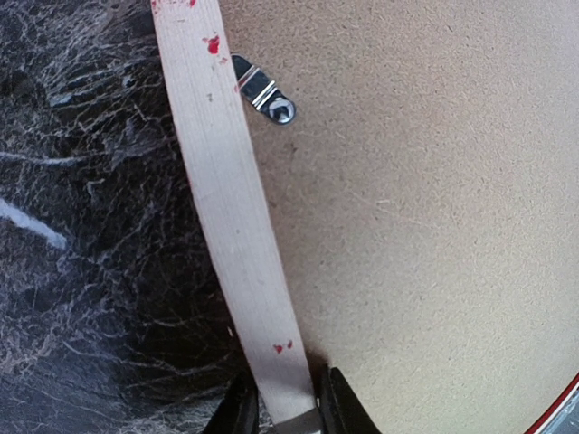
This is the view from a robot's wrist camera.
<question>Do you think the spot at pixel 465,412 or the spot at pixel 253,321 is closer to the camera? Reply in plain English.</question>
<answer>The spot at pixel 253,321 sits closer.</answer>
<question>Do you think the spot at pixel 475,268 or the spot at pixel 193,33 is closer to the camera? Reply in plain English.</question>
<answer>The spot at pixel 193,33 sits closer.</answer>
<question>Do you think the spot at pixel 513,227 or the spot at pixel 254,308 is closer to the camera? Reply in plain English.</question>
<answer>The spot at pixel 254,308 sits closer.</answer>
